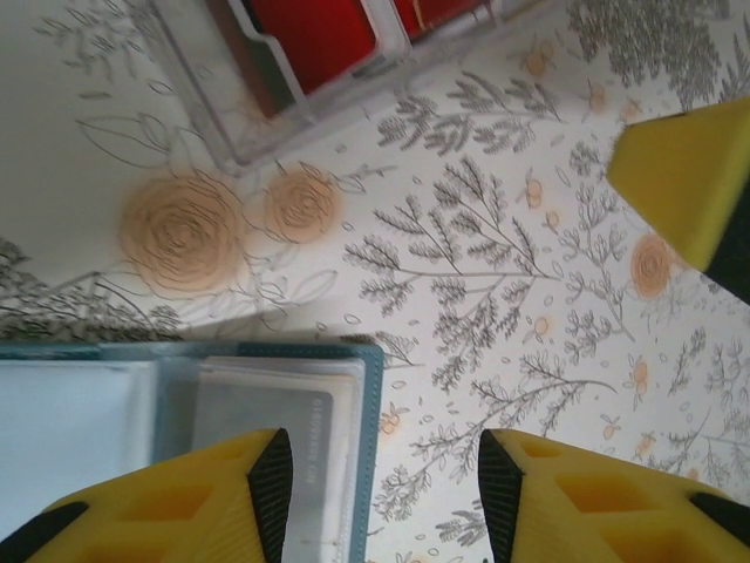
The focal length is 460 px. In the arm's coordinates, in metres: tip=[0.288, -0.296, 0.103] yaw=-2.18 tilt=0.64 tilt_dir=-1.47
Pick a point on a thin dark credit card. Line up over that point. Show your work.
Thin dark credit card: pixel (230, 409)
Spot straight below the gripper: (286, 377)
Offset right in the picture ≈ -0.018 m
Offset up in the picture ≈ -0.009 m
Picture right, in the arm's axes = (cos(yaw), sin(yaw)) = (cos(-2.18), sin(-2.18)) = (-0.572, -0.820)
Picture up, in the arm's axes = (-sin(yaw), cos(yaw)) = (0.820, -0.572)
Move = offset right × picture right + offset up × picture up = -0.018 × (-0.572, -0.820) + (-0.009) × (0.820, -0.572) = (0.003, 0.020) m
New position = tip + move = (0.288, -0.296) + (0.003, 0.020) = (0.291, -0.276) m
Distance to move = √(0.003² + 0.020²) = 0.02022 m
Already lined up (within 0.02 m)? 0.02022 ≥ 0.02, so no
